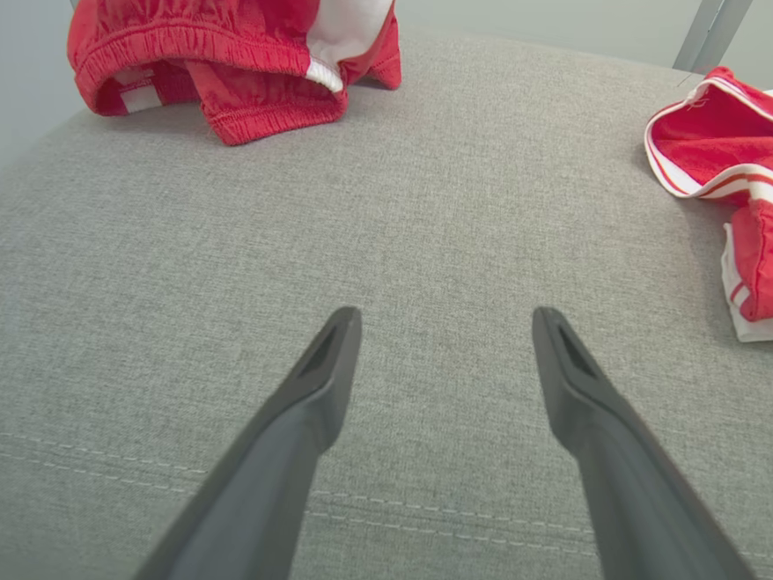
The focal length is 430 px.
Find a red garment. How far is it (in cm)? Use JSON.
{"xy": [262, 54], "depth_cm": 22.9}
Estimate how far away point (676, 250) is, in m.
0.22
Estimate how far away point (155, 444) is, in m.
0.16
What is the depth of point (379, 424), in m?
0.17
